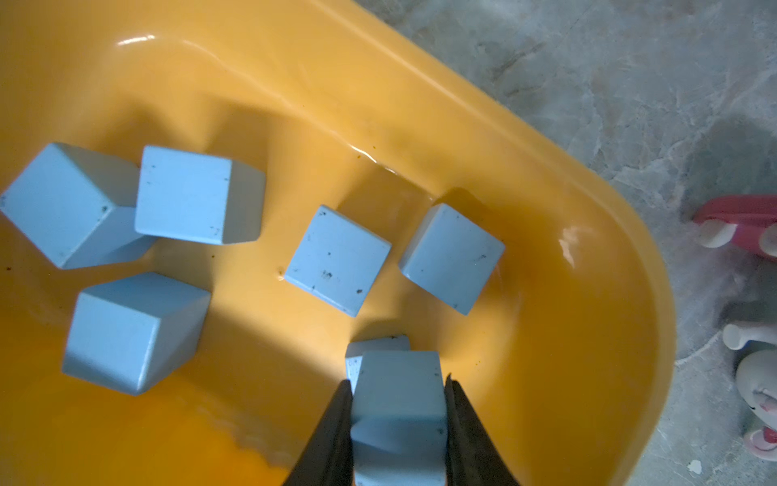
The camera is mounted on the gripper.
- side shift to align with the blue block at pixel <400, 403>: right 1 mm
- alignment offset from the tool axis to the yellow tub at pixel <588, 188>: right 50 mm, up 67 mm
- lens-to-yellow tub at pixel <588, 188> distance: 72 mm
